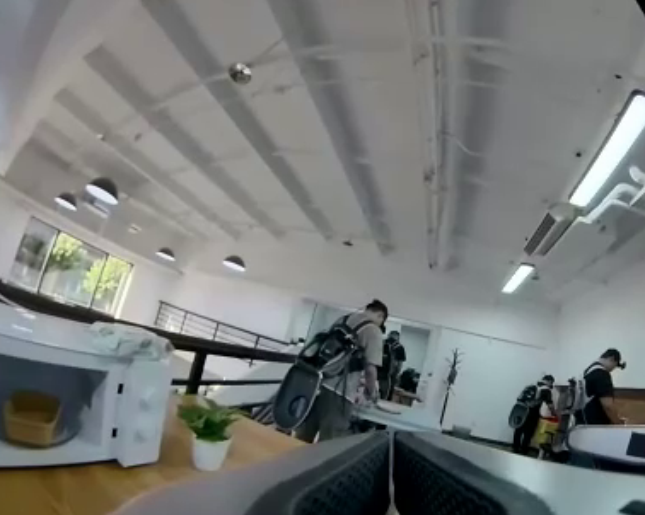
In this picture, how far from the camera is point 171,326, in metres?
6.86 m
Can you tell me which is farther away, point 603,437 or point 273,125?
Point 273,125
Of the two, point 533,323 and point 359,268, which one is farther back?
Point 359,268
Between point 171,219 and point 536,149, which is nearer the lens?
Point 536,149
What's the as-the-crow-flies distance from point 273,125 to point 533,323, in metres?
6.02 m
